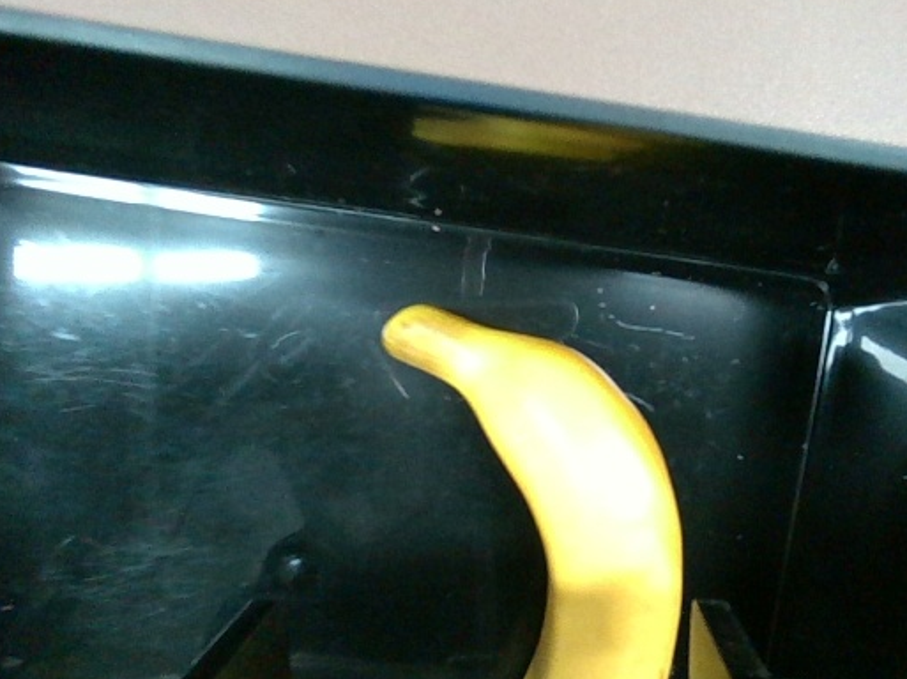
Q1. fingertips—the banana distance?
A1. Approx. 50 mm

